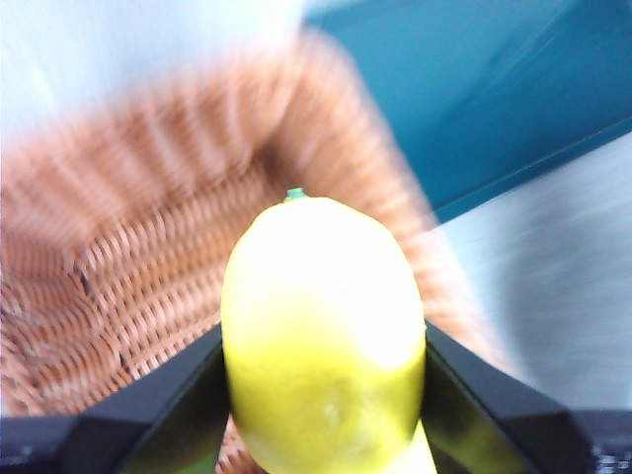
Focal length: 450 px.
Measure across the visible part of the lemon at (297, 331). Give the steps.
Real span ≈ 4.5 cm
Edges: (222, 331), (425, 331)
Span in pixels = 425 - 222 = 203 px
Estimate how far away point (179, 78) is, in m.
0.210
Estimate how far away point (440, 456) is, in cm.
10.3
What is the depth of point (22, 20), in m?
0.267
